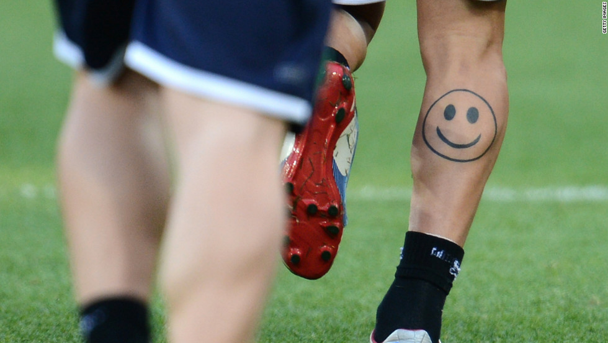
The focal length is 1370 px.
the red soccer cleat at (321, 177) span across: 0.08 m.
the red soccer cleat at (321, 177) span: 0.27 m.
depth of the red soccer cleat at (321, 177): 1.72 m.
